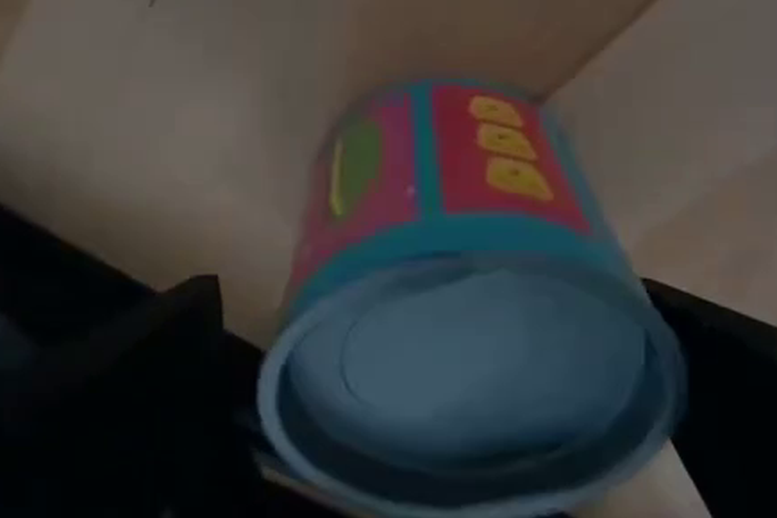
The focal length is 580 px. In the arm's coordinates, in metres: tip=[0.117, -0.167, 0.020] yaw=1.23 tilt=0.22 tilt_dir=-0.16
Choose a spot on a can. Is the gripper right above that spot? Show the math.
Can: at (463, 299)
Spot straight below the gripper: (432, 306)
Offset right in the picture: about 0.003 m
Offset up in the picture: about 0.016 m
Picture right, in the arm's axes = (cos(yaw), sin(yaw)) = (cos(1.23), sin(1.23)) = (0.334, 0.942)
Picture up, in the arm's axes = (-sin(yaw), cos(yaw)) = (-0.942, 0.334)
Move = offset right * picture right + offset up * picture up = 0.003 * (0.334, 0.942) + 0.016 * (-0.942, 0.334) = (-0.014, 0.008) m
Target = tip + move = (0.117, -0.167) + (-0.014, 0.008) = (0.103, -0.159) m
Distance to move = sqrt((-0.014)^2 + 0.008^2) = 0.016 m
Lined up (within 0.02 m)? 0.016 < 0.02, so yes
